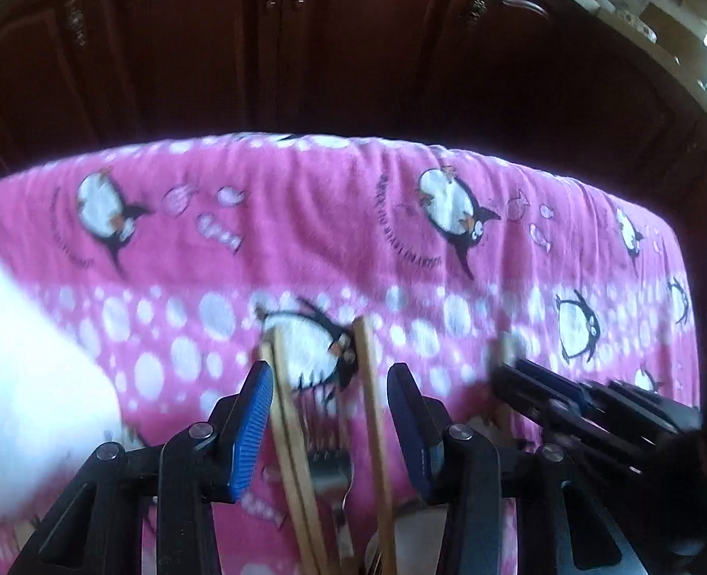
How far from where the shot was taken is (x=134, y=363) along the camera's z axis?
0.457 feet

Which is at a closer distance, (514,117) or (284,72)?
(284,72)

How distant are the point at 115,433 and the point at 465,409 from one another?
0.187 metres

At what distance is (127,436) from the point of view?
0.405ft

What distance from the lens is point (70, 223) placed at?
12.8 cm

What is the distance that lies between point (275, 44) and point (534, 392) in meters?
0.717

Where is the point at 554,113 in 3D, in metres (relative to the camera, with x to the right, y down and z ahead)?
(0.617, -0.524, 0.731)

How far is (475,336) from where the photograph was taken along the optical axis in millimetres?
180

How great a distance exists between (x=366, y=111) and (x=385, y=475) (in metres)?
0.812

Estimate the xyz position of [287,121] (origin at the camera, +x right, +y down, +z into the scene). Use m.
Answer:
(-0.158, -0.416, 0.715)

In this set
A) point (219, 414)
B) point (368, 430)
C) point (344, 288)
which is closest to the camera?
point (219, 414)

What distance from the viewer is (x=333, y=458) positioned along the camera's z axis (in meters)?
0.141

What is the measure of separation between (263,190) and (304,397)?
0.104 m

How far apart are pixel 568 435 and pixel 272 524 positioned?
137 mm

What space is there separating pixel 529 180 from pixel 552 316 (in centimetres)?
9.1

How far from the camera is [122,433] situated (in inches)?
4.85

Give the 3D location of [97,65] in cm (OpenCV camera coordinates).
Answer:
(-52.2, -47.9, 38.7)

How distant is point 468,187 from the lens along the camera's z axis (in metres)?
0.169

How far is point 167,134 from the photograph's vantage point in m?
0.636

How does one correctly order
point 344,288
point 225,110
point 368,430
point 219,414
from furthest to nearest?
point 225,110 → point 344,288 → point 368,430 → point 219,414

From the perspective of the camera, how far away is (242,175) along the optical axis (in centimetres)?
14.7

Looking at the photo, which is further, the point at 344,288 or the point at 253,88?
the point at 253,88

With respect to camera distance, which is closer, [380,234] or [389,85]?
[380,234]
